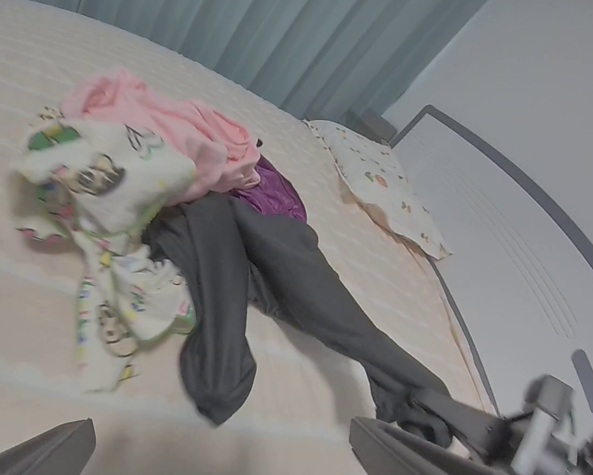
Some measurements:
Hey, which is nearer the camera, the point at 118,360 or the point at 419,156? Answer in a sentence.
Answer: Between the point at 118,360 and the point at 419,156, the one more in the foreground is the point at 118,360.
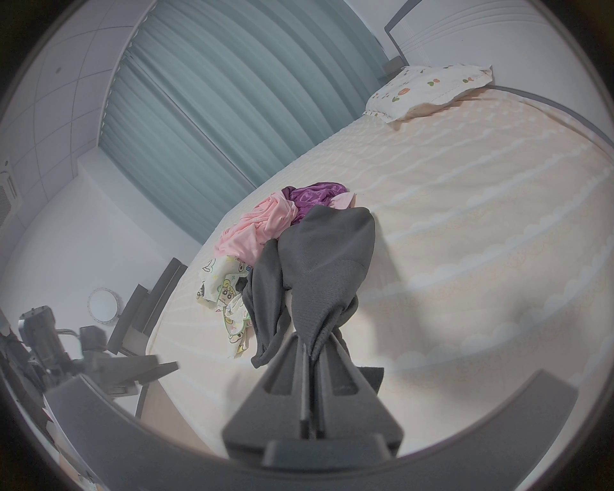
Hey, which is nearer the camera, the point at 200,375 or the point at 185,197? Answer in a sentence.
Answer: Between the point at 200,375 and the point at 185,197, the one more in the foreground is the point at 200,375.
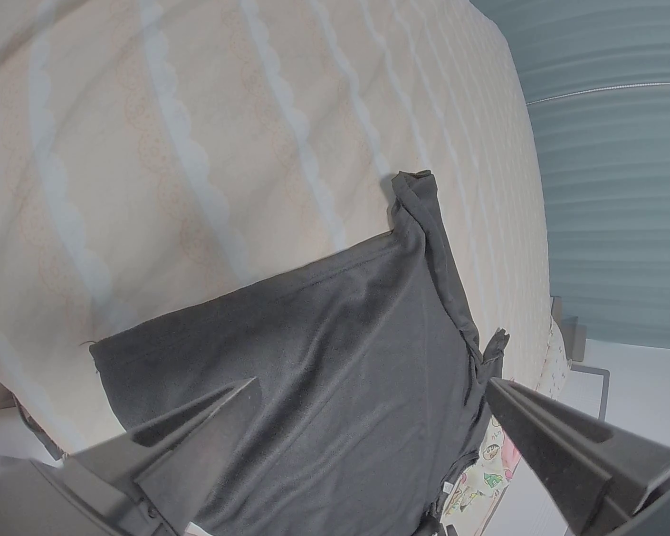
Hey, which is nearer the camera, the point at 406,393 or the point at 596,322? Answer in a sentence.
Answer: Between the point at 406,393 and the point at 596,322, the one more in the foreground is the point at 406,393.
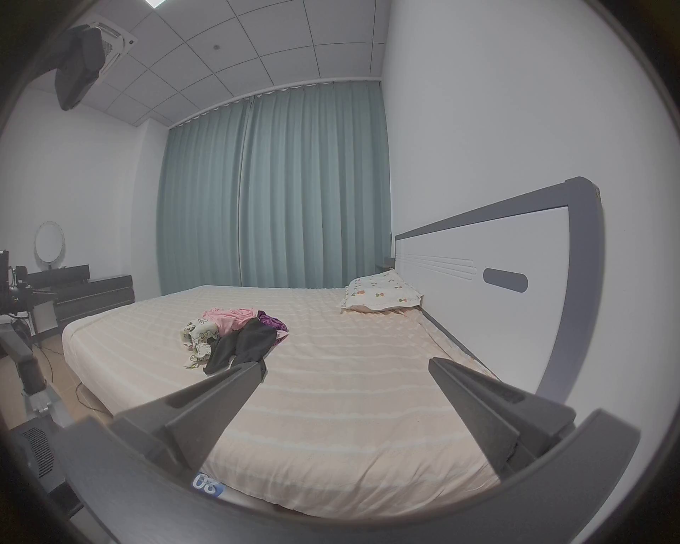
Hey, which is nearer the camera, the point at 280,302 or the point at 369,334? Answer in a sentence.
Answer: Between the point at 280,302 and the point at 369,334, the one more in the foreground is the point at 369,334.
